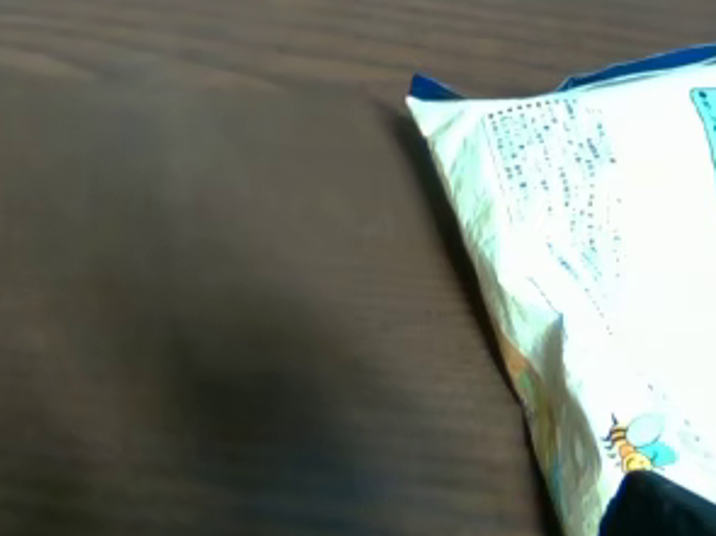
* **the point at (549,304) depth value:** 22.3 cm
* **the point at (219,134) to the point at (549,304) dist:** 12.8 cm
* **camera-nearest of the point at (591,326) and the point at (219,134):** The point at (591,326)
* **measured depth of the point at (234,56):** 30.4 cm
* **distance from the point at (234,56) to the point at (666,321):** 17.7 cm
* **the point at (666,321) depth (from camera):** 23.6 cm
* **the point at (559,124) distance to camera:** 24.4 cm
